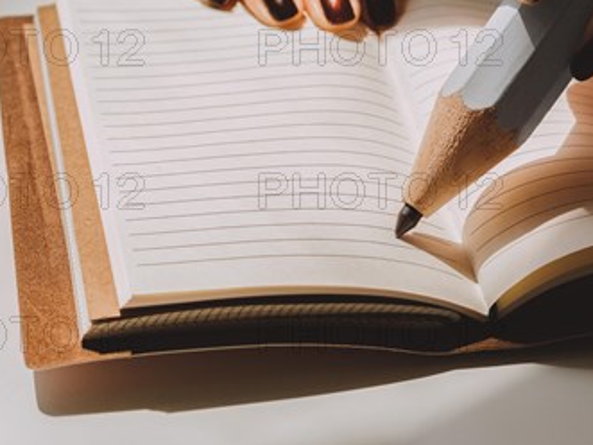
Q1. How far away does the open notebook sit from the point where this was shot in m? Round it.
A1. 0.53 m

